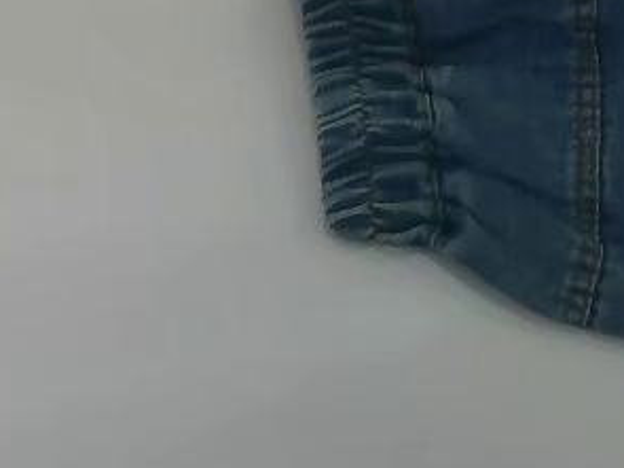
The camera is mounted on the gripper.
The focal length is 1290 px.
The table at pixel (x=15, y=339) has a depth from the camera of 17.7 inches.
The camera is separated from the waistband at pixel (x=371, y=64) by 18.4 inches.
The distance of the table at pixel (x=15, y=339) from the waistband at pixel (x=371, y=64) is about 6.1 inches.
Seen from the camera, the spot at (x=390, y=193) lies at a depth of 17.6 inches.
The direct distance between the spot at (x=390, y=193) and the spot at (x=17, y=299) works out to 5.3 inches.
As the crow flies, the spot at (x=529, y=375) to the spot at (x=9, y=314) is 7.1 inches.
